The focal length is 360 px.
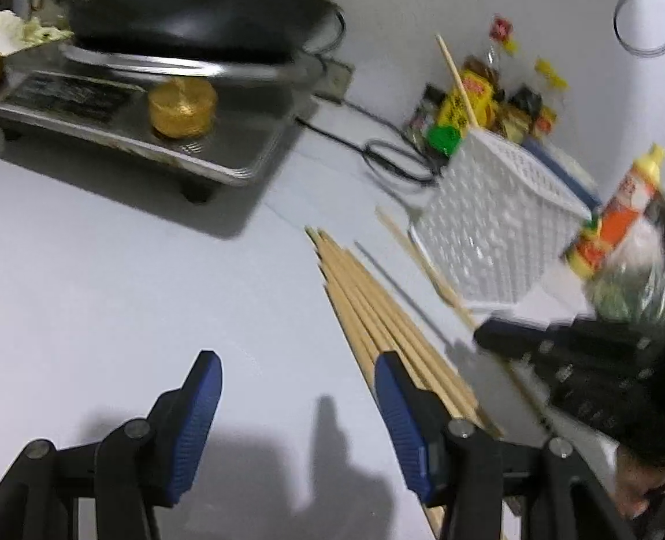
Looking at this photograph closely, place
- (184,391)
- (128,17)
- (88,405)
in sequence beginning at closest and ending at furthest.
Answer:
1. (184,391)
2. (88,405)
3. (128,17)

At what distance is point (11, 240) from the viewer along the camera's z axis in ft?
0.529

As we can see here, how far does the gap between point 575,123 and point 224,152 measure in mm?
708

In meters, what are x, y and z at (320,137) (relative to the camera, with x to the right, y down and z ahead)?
(-0.013, -0.171, 0.436)

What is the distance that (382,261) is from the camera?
28.2cm

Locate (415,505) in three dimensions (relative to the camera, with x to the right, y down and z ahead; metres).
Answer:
(0.045, 0.118, 0.148)

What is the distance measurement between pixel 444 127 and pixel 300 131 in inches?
9.02

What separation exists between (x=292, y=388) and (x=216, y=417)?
0.043m

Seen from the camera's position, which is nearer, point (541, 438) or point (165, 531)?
point (165, 531)

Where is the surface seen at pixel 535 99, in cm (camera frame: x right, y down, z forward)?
(35.9, -28.9, 48.6)

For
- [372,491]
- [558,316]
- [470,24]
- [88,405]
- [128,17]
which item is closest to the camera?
[88,405]

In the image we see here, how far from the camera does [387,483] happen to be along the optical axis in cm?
15.3

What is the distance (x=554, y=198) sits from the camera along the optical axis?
0.202 meters

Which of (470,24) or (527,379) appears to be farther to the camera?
(470,24)

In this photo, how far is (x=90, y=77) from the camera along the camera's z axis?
7.72 inches

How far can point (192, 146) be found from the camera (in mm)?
184

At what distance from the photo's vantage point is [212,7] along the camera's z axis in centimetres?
19.8

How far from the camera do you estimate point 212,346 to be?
175mm

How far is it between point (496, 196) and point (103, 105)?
0.278m

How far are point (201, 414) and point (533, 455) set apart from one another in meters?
0.092

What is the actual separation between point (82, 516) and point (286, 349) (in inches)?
5.41

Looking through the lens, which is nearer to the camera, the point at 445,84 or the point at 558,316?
the point at 558,316

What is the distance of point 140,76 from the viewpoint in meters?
0.214
